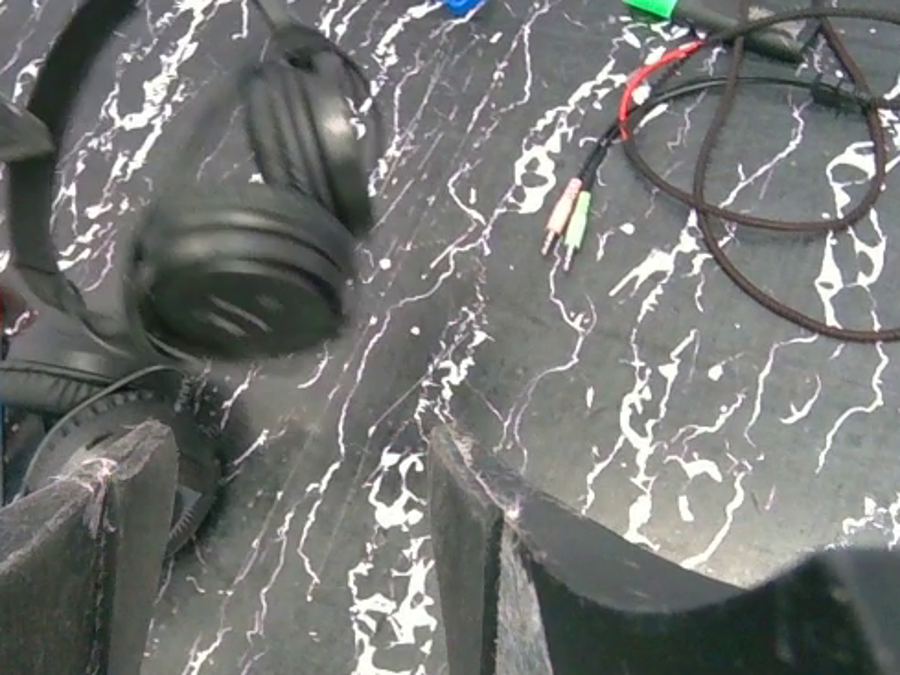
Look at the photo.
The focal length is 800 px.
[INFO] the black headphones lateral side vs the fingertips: Left.
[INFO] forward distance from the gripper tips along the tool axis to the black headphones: 9 cm.
